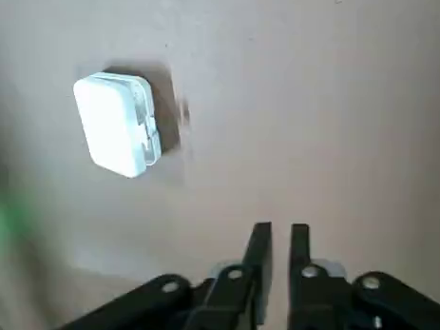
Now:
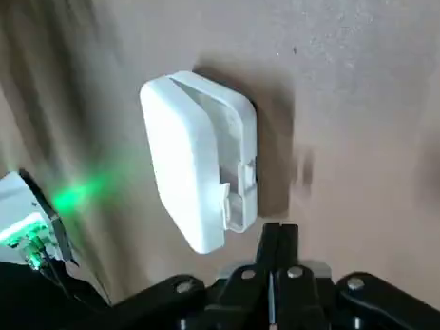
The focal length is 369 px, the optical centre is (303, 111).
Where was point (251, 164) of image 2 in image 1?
[153, 116]
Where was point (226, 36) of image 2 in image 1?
[124, 46]
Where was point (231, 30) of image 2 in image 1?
[126, 42]
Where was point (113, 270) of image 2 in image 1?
[24, 295]
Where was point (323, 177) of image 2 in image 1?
[195, 109]
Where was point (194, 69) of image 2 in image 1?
[105, 70]
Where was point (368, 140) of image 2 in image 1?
[211, 80]
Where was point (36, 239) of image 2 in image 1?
out of view
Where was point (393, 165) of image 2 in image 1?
[225, 89]
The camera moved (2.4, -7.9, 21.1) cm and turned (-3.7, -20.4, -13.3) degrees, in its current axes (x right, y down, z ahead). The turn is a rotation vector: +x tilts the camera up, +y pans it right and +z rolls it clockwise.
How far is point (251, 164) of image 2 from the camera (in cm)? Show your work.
In image 1: (153, 116)
Lens distortion: small
With the camera's turn undone = (153, 116) rotated by (3.7, 20.4, 13.3) degrees = (296, 75)
Shift in y = 75 - 164 = -89 px
Pixels from centre = 75 - 111 = -36 px
Depth = (focal length × move down - pixels from centre × move ahead) / shift = (369 × (-7.9) - (-36) × 21.1) / (-89) = (-2915.1 - (-759.6)) / (-89) = -2155.5 / (-89) = 24.2 cm
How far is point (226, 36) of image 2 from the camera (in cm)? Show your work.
In image 1: (124, 46)
Lens distortion: small
With the camera's turn undone = (124, 46) rotated by (3.7, 20.4, 13.3) degrees = (285, 6)
Shift in x = 285 - 226 = 59 px
Pixels from centre = 285 - 303 = -18 px
Depth = (focal length × move right - pixels from centre × move ahead) / shift = (369 × 2.4 - (-18) × 21.1) / 59 = (885.6 - (-379.8)) / 59 = 1265.4 / 59 = 21.4 cm
